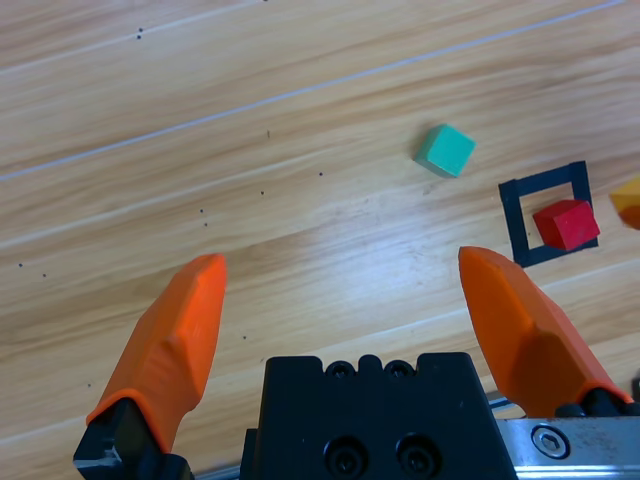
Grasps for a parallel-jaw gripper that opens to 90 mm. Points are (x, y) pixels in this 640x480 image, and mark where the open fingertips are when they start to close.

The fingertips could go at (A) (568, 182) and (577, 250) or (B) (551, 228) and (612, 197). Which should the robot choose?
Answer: A

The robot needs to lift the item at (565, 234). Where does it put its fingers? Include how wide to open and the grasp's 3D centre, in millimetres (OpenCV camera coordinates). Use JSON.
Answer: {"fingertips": [[536, 262], [595, 206]], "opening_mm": 90, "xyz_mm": [278, -9, 439]}

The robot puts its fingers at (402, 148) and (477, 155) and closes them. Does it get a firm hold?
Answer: Yes

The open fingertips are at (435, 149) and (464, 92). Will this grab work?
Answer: No

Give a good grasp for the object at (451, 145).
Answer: [[407, 136], [472, 170]]

